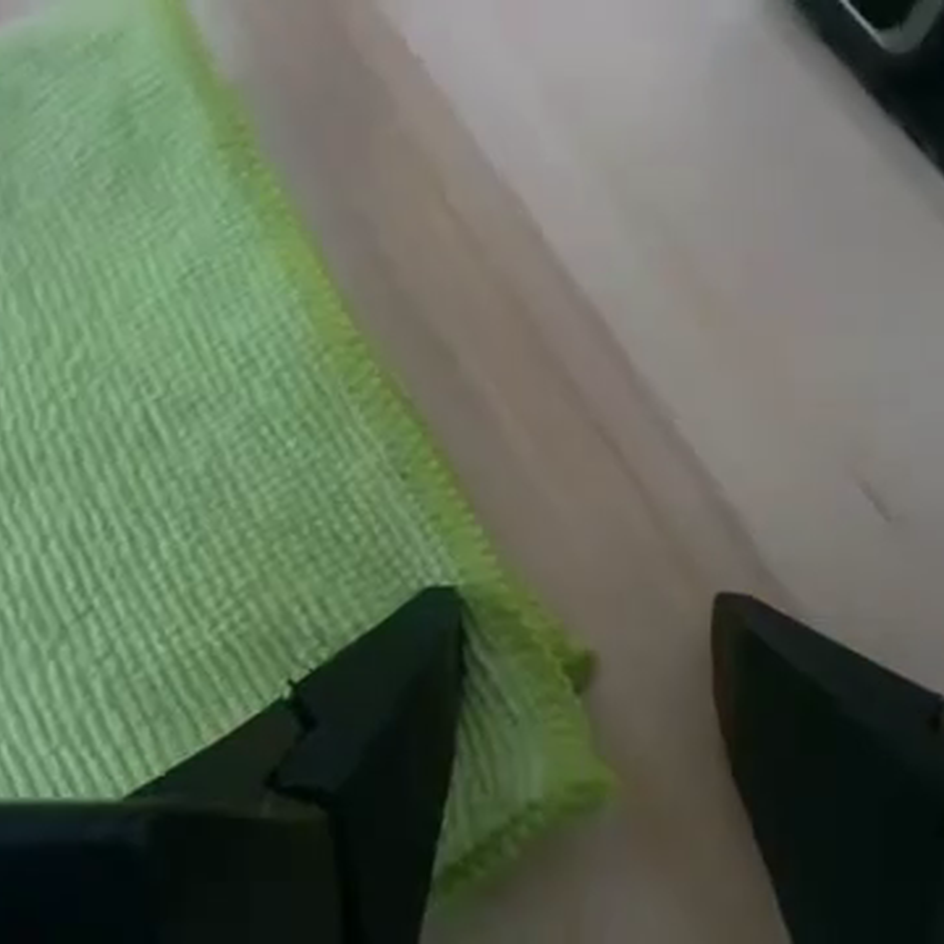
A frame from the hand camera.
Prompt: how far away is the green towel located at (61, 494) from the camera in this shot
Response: Roughly 4 inches.

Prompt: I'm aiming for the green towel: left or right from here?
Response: Left.

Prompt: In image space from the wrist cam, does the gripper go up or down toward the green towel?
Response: Up.

